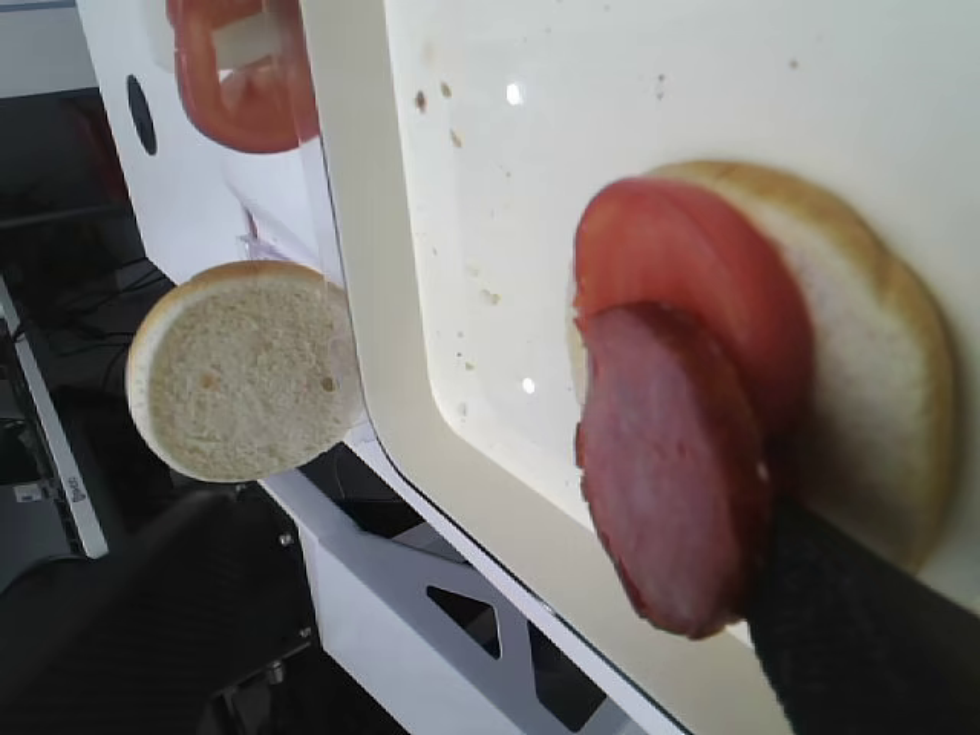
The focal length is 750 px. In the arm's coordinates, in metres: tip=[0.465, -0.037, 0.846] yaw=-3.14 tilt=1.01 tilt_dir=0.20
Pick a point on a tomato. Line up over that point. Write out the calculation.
Tomato: pixel (662, 241)
Going straight down, the gripper lands at: (619, 490)
Gap right in the image ≈ -0.018 m (measured in the arm's xy plane; from this camera angle, the point appears right of the landing spot)
Gap up in the image ≈ 0.037 m
Image right, in the arm's axes = (cos(yaw), sin(yaw)) = (cos(-3.14), sin(-3.14)) = (-1.000, -0.002)
Image up, in the arm's axes = (-sin(yaw), cos(yaw)) = (0.002, -1.000)
Move = gap right × image right + gap up × image up = -0.018 × (-1.000, -0.002) + 0.037 × (0.002, -1.000) = (0.018, -0.037) m
Goal = tip + move = (0.465, -0.037) + (0.018, -0.037) = (0.483, -0.074) m
Distance to move = √(0.018² + (-0.037)²) = 0.041 m
Lined up before moving (within 0.02 m)? 0.041 ≥ 0.02, so no
